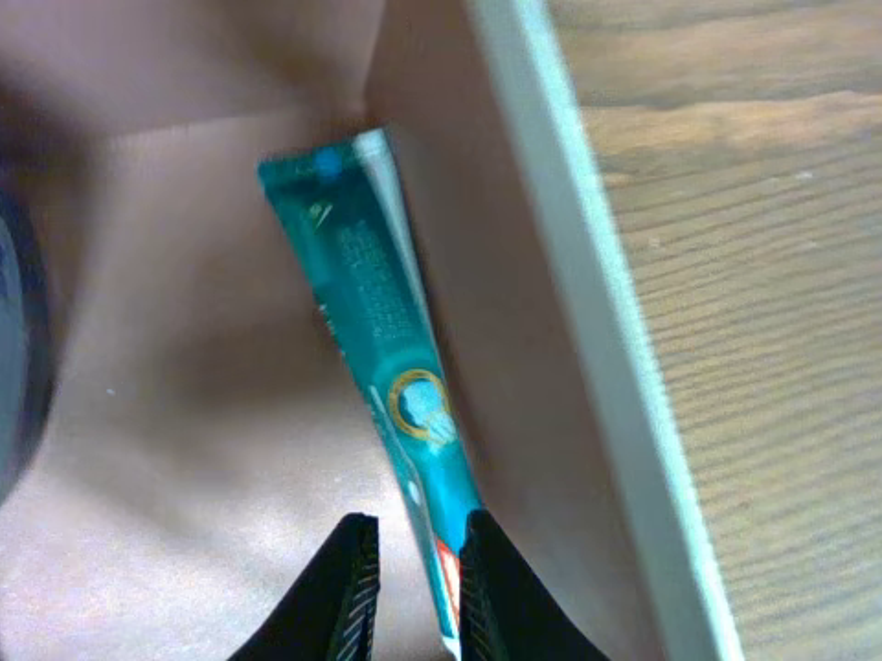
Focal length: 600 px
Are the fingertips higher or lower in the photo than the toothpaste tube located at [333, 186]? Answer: lower
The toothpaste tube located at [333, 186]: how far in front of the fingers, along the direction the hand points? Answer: 81 mm
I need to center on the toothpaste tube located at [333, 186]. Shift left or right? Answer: left
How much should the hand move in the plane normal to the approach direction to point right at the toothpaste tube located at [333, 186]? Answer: 17 mm to the left, 39 mm up
